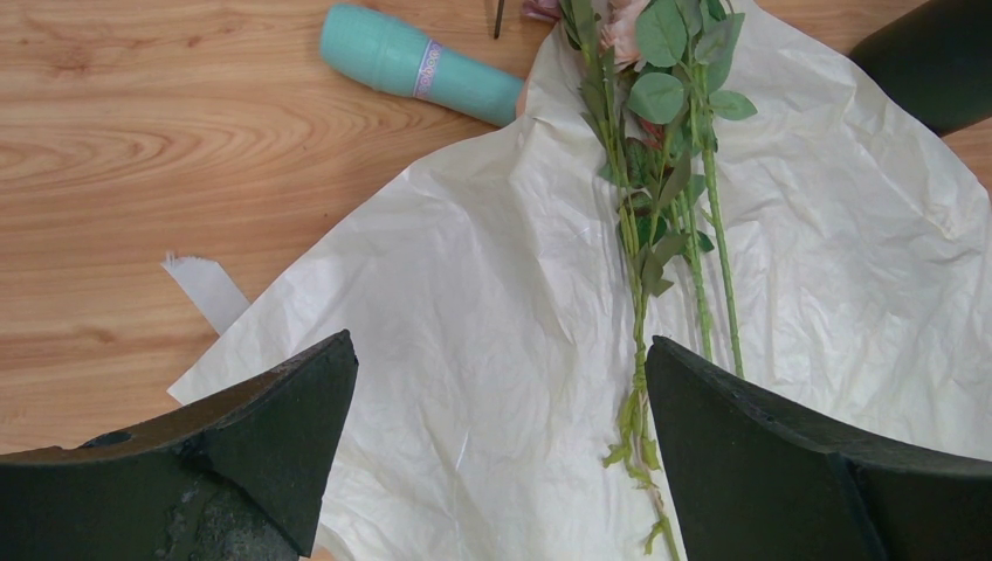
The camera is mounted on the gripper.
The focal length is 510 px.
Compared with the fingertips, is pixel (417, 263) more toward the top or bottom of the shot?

Top.

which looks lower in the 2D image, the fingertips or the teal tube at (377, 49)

The fingertips.

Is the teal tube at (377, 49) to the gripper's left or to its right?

Left.

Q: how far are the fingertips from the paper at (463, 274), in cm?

14.4 cm.

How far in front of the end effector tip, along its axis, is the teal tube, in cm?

21.9 cm.

